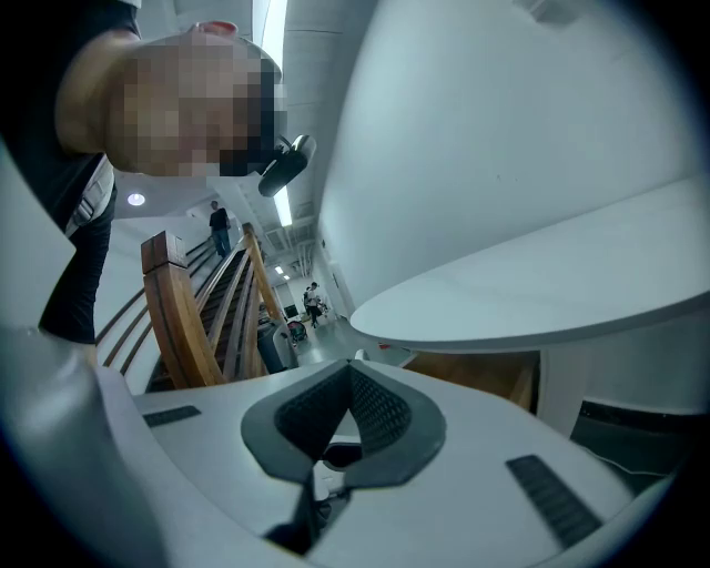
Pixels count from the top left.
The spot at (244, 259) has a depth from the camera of 1.76 metres.
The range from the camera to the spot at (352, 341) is 2.47 metres.
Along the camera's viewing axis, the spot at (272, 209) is 2.68 metres out.
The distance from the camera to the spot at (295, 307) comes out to 5.01 metres.
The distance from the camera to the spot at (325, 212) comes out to 2.46 metres.
